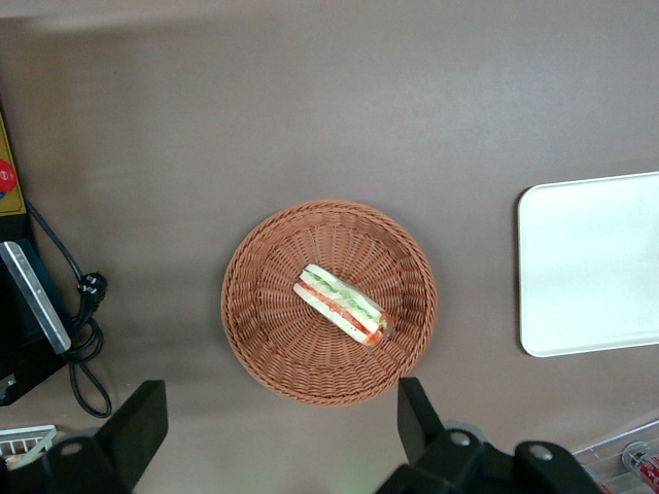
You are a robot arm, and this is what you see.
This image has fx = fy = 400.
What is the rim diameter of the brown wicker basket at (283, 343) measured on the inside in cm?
27 cm
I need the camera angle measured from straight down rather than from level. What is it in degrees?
10°
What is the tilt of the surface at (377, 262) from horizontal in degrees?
2°
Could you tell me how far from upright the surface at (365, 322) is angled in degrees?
53°
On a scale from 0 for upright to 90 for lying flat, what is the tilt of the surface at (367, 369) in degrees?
44°
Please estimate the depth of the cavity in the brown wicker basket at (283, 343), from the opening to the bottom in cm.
4 cm
